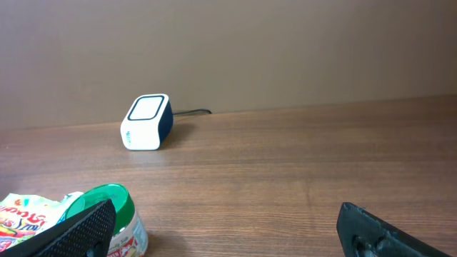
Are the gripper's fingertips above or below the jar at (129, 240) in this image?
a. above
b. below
a.

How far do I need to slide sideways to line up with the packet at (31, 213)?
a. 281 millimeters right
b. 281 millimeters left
b.

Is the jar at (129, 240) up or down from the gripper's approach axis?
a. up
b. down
b.

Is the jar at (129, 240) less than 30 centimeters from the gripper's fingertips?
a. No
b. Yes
b.

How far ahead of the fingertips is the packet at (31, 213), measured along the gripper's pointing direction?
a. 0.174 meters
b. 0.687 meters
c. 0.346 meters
a.

